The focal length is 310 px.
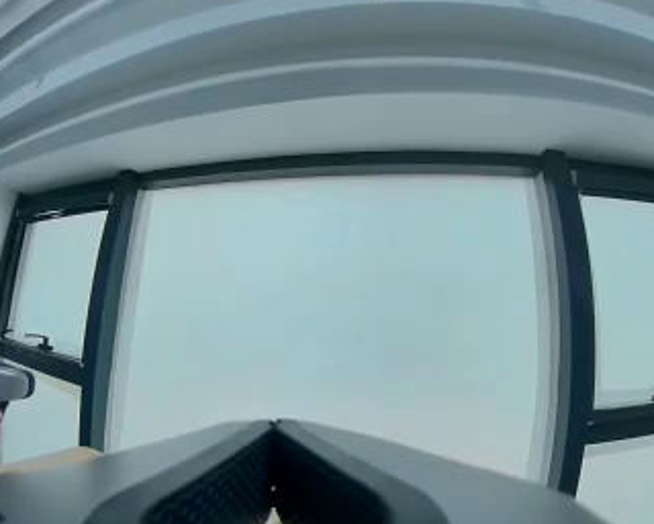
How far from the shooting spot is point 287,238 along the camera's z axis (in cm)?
110.4

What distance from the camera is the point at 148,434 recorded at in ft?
3.192

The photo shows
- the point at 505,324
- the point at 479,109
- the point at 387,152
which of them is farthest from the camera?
the point at 387,152

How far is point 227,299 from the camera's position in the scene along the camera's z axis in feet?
3.511

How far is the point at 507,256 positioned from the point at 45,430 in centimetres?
209.0

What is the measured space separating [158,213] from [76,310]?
60.2cm

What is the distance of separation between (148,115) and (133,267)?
629mm

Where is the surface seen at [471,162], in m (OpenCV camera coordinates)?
(0.505, -0.343, 1.026)

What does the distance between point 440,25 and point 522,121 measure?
0.375 metres

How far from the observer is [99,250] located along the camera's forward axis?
1.089 m

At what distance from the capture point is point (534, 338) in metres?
0.924

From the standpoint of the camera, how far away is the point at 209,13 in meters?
0.709

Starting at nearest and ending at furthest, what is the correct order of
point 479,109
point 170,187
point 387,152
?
point 479,109
point 387,152
point 170,187

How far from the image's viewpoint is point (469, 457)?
2.811ft

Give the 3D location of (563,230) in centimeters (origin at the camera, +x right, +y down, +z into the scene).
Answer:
(77.0, -10.6, 90.1)

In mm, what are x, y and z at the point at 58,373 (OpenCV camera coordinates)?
(-1171, 494, 1002)

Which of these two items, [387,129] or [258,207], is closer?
[387,129]

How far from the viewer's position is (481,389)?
35.71 inches

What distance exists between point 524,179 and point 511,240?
0.248 meters

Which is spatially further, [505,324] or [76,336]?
[76,336]

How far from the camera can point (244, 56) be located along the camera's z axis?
2.950 ft

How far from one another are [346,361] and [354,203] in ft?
1.799

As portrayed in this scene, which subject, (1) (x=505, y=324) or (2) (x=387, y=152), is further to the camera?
(2) (x=387, y=152)
